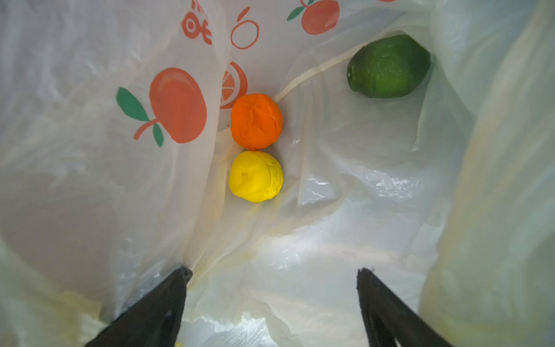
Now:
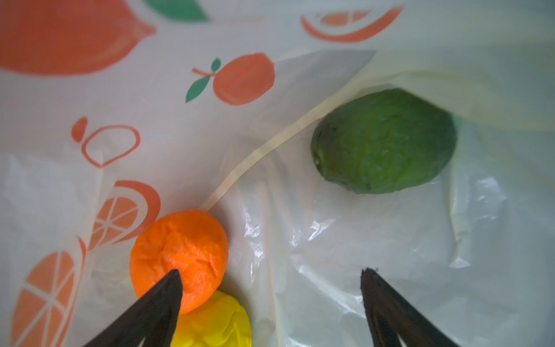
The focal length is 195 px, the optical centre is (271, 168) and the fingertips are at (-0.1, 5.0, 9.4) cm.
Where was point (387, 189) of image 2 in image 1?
[384, 94]
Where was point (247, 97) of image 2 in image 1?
[318, 30]
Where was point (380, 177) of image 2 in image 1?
[381, 81]
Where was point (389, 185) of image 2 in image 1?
[386, 89]
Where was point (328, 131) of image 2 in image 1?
[360, 54]
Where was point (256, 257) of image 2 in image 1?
[294, 141]
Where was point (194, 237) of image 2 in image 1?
[271, 105]
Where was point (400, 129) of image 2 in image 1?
[398, 54]
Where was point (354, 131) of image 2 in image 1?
[373, 52]
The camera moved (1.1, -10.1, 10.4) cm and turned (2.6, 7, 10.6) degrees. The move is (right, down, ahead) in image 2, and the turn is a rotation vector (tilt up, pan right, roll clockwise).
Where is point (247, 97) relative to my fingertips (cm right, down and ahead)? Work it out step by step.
Same point in image 1: (318, 30)
Lens distortion: small, but non-square pixels can throw off triangulation
Estimated depth ~ 17.3 cm
Right of the camera ~ -2.1 cm
Down from the camera ~ -5.9 cm
From the fingertips = (right, down, depth) - fingertips = (-2.1, -5.9, 17.3) - (-0.1, 5.0, 9.4) = (-2.0, -10.9, 7.9) cm
If I closed now, would that point be between the fingertips? no
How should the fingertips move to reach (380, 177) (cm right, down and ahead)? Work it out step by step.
Same point in image 1: (381, 81)
Lens distortion: small, but non-square pixels can throw off triangulation
Estimated depth ~ 10.6 cm
Right of the camera = (x - centre x) * depth / focal length = (380 - 271) * 10.6 / 195 = 5.9 cm
Down from the camera = (y - centre y) * depth / focal length = (177 - 168) * 10.6 / 195 = 0.5 cm
From the fingertips = (right, down, depth) - fingertips = (5.9, 0.5, 10.6) - (-0.1, 5.0, 9.4) = (6.0, -4.5, 1.2) cm
If I closed now, would that point be between the fingertips? no
